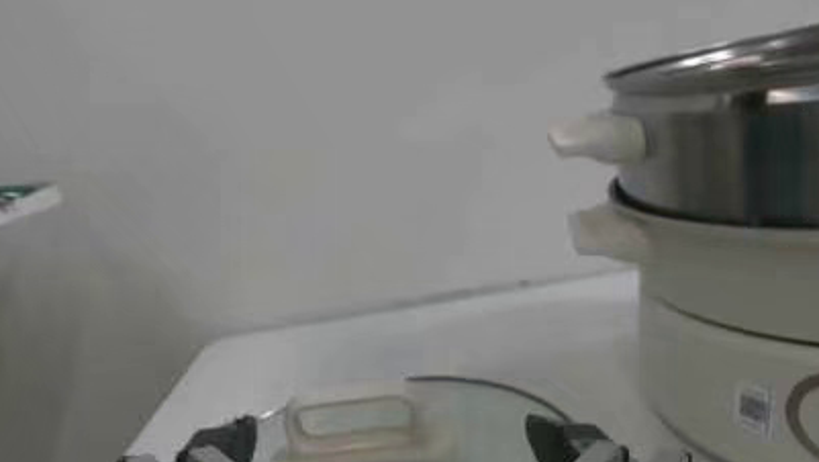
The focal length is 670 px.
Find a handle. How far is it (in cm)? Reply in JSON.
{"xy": [607, 137], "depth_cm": 37.5}
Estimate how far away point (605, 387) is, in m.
0.49
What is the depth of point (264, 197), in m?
0.73
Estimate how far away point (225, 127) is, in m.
0.71
